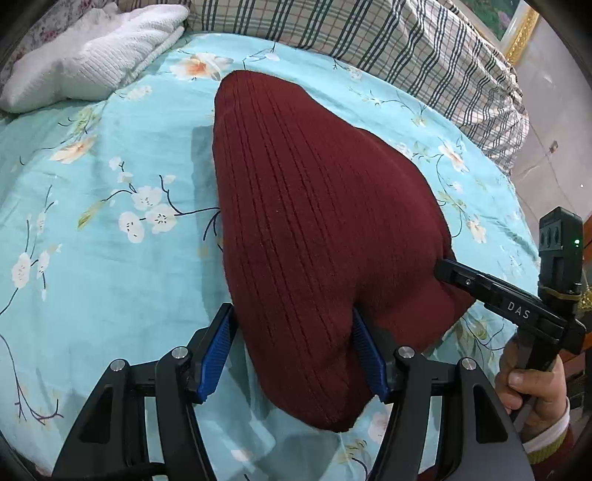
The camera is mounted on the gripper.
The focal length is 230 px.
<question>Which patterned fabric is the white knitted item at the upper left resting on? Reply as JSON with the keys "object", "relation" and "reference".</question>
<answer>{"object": "white knitted item", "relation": "on", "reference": "light blue floral sheet"}</answer>
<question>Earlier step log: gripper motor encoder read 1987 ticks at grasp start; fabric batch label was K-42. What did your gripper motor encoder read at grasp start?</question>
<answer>1987 ticks</answer>
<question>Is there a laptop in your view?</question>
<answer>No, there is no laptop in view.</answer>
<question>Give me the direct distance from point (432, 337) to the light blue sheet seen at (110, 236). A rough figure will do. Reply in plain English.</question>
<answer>I get 0.24 m.</answer>
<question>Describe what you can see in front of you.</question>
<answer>A dark red ribbed piece of fabric, bunched into a rounded shape, is between two black gripper fingers with blue pads. It is over a light blue floral sheet, with plaid fabric and a white knitted item near the top. At the right, a person's hand holds a black handle.</answer>
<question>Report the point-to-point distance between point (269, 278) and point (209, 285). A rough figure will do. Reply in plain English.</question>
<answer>About 0.05 m apart.</answer>
